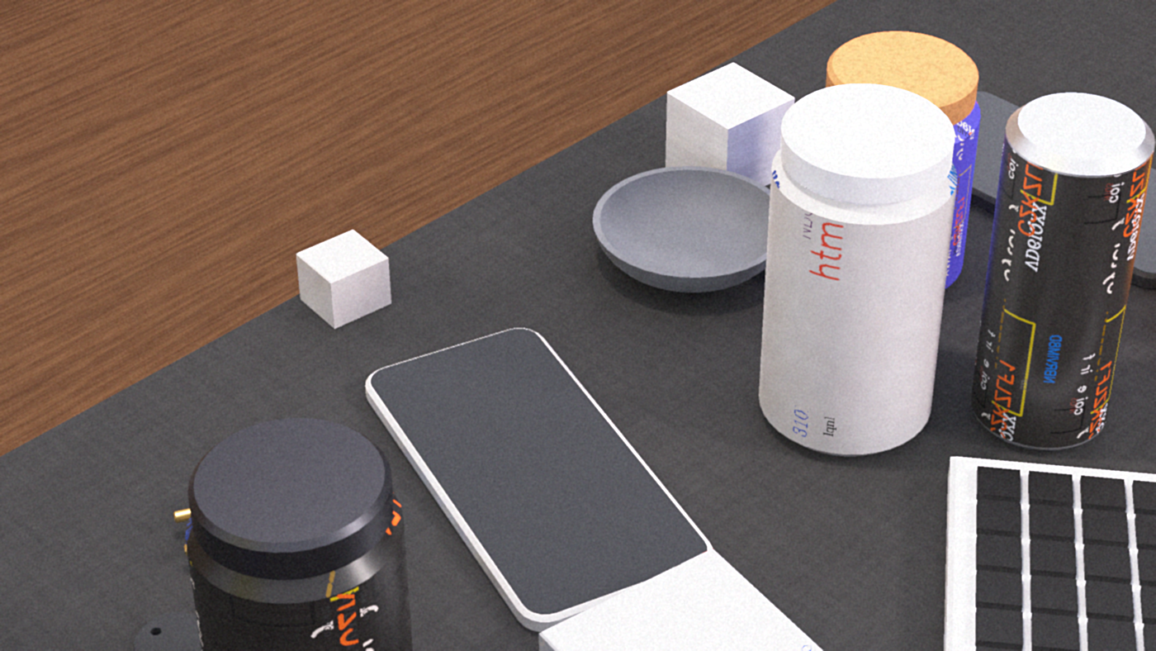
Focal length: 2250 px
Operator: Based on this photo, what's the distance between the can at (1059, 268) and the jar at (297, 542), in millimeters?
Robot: 313
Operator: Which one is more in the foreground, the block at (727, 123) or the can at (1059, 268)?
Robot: can
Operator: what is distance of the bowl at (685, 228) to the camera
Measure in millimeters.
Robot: 989
